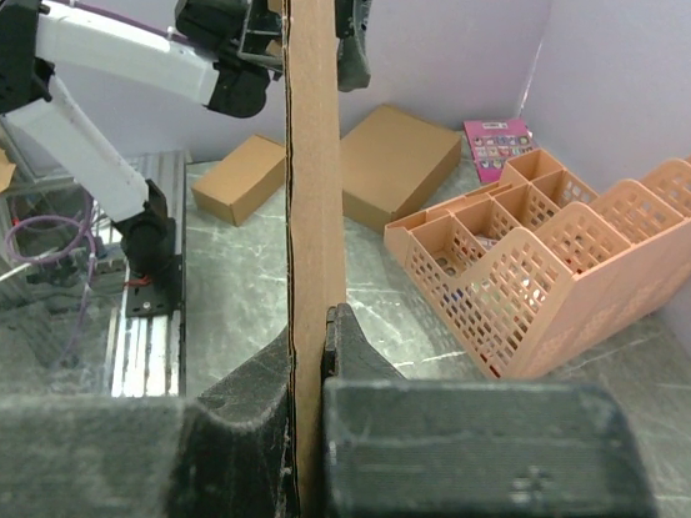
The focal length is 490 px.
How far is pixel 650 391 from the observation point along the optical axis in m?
0.680

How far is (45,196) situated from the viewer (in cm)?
93.2

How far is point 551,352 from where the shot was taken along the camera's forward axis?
2.033 feet

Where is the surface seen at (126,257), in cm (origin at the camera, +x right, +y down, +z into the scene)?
(-33.3, -0.2, 74.7)

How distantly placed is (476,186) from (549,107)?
23.9cm

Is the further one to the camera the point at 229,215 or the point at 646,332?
the point at 229,215

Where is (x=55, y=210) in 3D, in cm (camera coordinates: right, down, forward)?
(-54.9, -9.2, 92.4)

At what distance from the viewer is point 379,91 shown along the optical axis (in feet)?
3.213

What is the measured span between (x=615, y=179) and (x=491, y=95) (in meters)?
0.340

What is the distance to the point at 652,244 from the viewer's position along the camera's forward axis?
0.496m

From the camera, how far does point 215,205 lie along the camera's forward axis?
2.808 ft

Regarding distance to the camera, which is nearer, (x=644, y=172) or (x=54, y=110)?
(x=54, y=110)

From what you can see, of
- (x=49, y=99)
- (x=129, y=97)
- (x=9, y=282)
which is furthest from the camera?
(x=129, y=97)

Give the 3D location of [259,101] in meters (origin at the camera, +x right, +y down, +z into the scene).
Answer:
(-0.103, -0.188, 0.581)

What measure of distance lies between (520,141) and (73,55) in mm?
828

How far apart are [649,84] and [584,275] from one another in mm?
440

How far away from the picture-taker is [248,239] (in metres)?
0.850

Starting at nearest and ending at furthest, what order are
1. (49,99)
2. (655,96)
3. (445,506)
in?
(445,506) < (49,99) < (655,96)

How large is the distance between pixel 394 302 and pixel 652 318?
401 mm

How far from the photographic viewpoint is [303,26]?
81 millimetres

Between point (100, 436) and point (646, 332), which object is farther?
point (646, 332)

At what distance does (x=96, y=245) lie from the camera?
2.733ft

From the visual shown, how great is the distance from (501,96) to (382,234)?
18.03 inches
